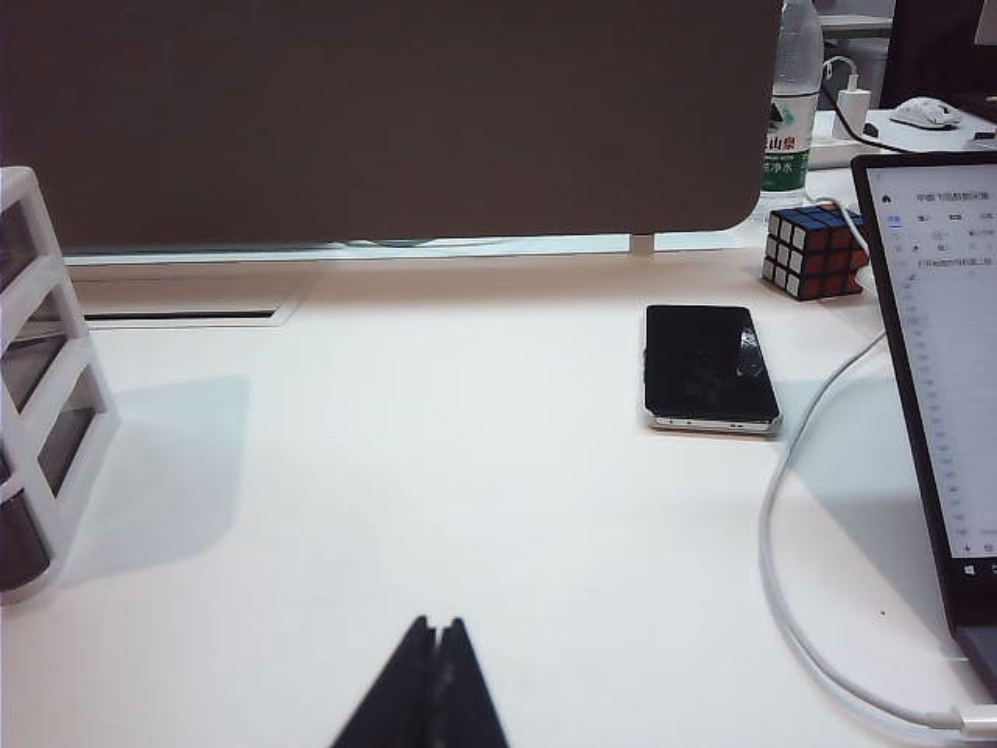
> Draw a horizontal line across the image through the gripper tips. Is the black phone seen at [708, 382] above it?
yes
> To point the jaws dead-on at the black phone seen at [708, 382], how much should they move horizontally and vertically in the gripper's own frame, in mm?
right by 123 millimetres; down by 147 millimetres
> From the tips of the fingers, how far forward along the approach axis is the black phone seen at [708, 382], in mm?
about 301 millimetres
